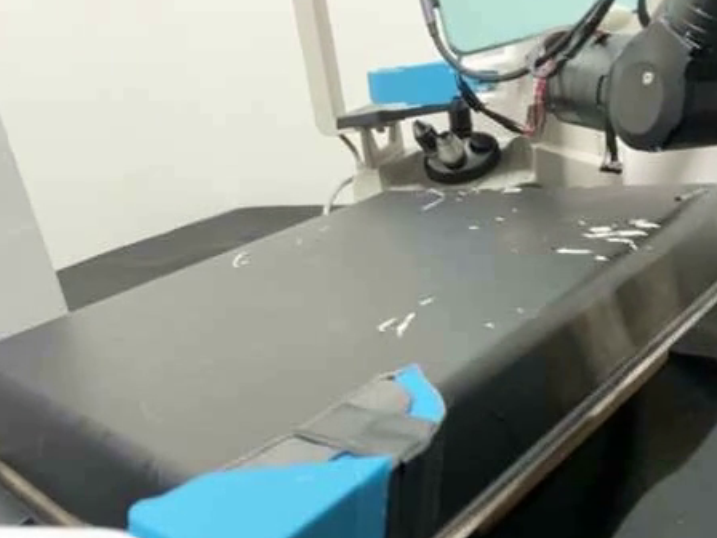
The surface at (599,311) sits 306 millimetres from the camera.
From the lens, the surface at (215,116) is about 1144 millimetres away.
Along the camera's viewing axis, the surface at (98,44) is 1059 millimetres out.
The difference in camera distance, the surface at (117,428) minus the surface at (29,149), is -783 millimetres.
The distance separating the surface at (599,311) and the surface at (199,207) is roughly 948 millimetres.
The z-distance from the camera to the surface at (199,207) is 1173 millimetres.
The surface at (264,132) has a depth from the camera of 1113 millimetres.
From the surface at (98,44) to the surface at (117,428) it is 945 millimetres.
